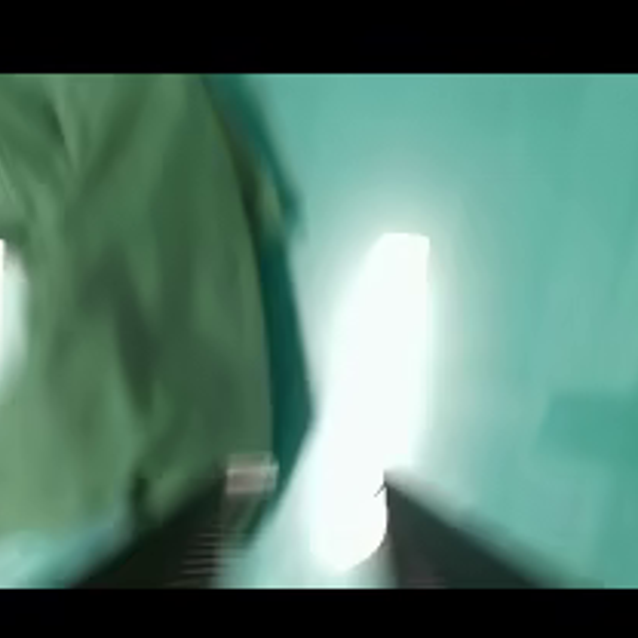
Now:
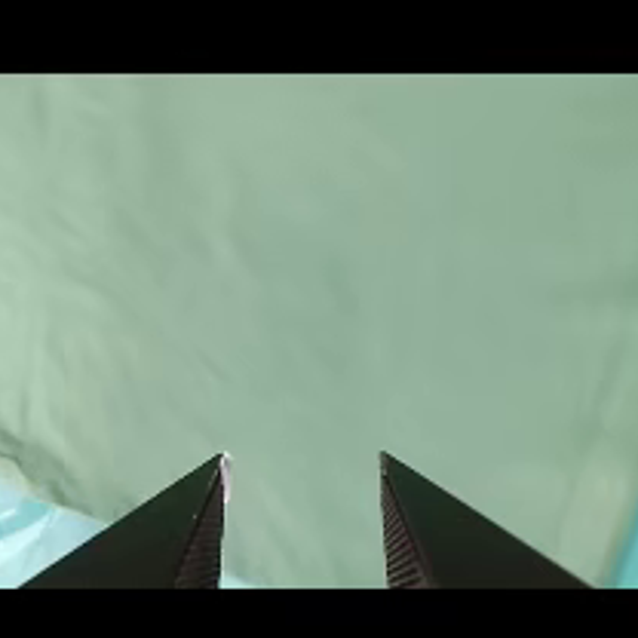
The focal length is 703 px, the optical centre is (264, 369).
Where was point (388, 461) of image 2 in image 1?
on the gripper
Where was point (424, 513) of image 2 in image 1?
on the gripper
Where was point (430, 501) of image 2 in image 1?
on the gripper
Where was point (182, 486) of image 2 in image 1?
on the gripper
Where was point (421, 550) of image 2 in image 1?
on the gripper
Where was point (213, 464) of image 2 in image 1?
on the gripper
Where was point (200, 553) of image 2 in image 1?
on the gripper
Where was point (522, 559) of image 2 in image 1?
on the gripper
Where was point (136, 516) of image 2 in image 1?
on the gripper
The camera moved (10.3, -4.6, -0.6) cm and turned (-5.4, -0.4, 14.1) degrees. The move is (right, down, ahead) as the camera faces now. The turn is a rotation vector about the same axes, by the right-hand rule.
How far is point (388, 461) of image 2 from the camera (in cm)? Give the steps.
In image 1: it moves with the camera, so can't triangulate
Estimated depth ≈ 15.9 cm
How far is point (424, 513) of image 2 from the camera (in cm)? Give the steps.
In image 1: it moves with the camera, so can't triangulate
Estimated depth ≈ 12.8 cm
